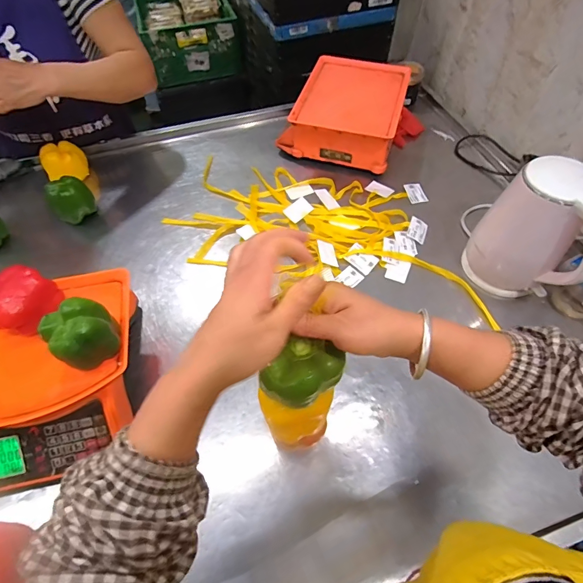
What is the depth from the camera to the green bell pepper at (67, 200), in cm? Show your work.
Edge pixels: (49, 181), (80, 224)
True size across the line of sight: about 11.8 cm
Size in the image = sqrt((80 - 49)^2 + (224 - 181)^2) = 53 px
Focal length: about 370 px
Distance from the camera = focal length * true size / size in the image = 370 * 11.8 / 53 = 82.4 cm
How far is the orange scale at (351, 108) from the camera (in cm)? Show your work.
Edge pixels: (290, 109), (397, 131)
True size across the line of sight: about 26.7 cm
Size in the image = sqrt((397 - 290)^2 + (131 - 109)^2) = 109 px
Distance from the camera = focal length * true size / size in the image = 370 * 26.7 / 109 = 90.6 cm
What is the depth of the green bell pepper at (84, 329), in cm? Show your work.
Edge pixels: (62, 301), (106, 360)
True size across the line of sight: about 9.9 cm
Size in the image = sqrt((106 - 62)^2 + (360 - 301)^2) = 74 px
Distance from the camera = focal length * true size / size in the image = 370 * 9.9 / 74 = 49.5 cm
